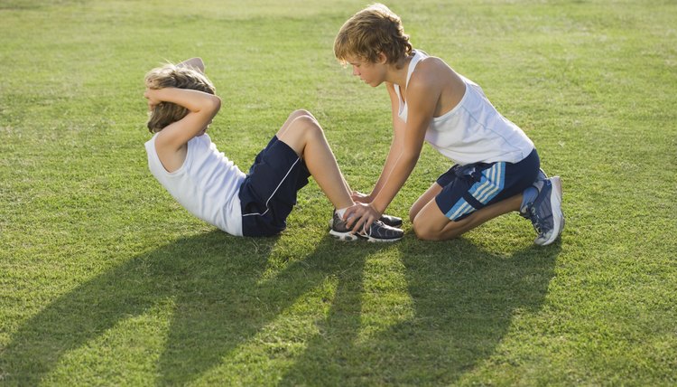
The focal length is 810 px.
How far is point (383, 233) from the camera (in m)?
3.75
